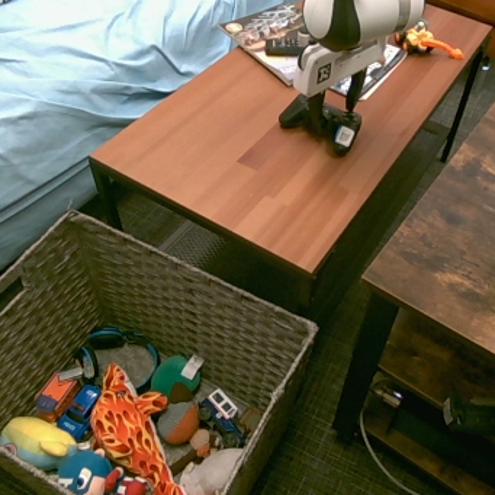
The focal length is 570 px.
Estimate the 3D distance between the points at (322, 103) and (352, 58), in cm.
9.0
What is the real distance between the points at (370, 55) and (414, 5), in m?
0.212
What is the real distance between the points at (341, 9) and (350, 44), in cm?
4.8
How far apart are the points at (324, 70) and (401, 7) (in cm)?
18.8
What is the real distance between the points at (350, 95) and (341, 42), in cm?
30.6
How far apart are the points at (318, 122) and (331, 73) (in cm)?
10.8
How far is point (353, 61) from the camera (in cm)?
96.8
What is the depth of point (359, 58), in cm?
97.6
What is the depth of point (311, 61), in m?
0.890
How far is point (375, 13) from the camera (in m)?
0.751
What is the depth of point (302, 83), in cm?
91.6
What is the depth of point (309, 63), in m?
0.891
